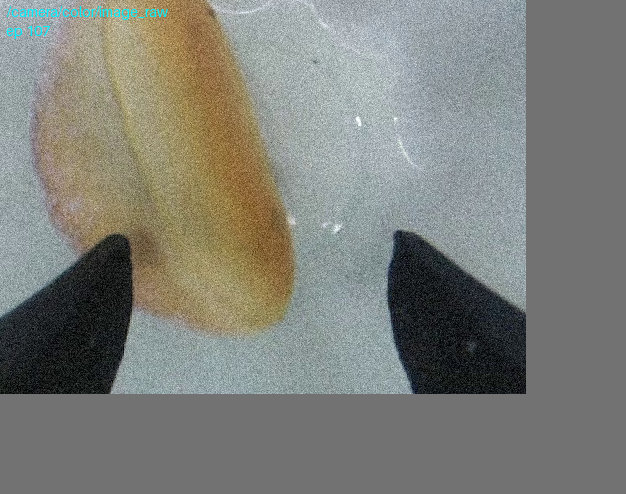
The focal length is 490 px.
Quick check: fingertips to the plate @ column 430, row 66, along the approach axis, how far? 80 millimetres
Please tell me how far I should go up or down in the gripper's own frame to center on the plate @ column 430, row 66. up 33 millimetres
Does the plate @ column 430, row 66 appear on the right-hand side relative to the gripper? yes
